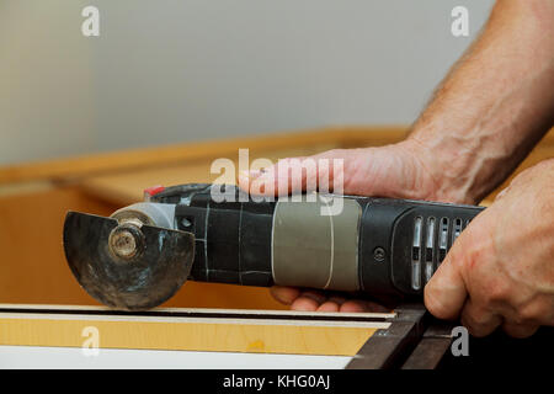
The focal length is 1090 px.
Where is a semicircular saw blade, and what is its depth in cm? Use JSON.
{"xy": [127, 272], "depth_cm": 69.9}
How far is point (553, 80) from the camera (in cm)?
88.3
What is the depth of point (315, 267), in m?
0.74
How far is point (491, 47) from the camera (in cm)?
90.5
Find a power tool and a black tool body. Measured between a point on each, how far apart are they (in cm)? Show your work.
Power tool: at (259, 243), depth ≈ 73.5 cm
Black tool body: at (377, 244), depth ≈ 72.8 cm
Gap in the image plane ≈ 7.9 cm
Depth gap = 73.5 - 72.8 = 0.7 cm
Straight-line distance = √(gap in the image plane² + depth gap²) = √(7.9² + 0.7²) = 7.9 cm
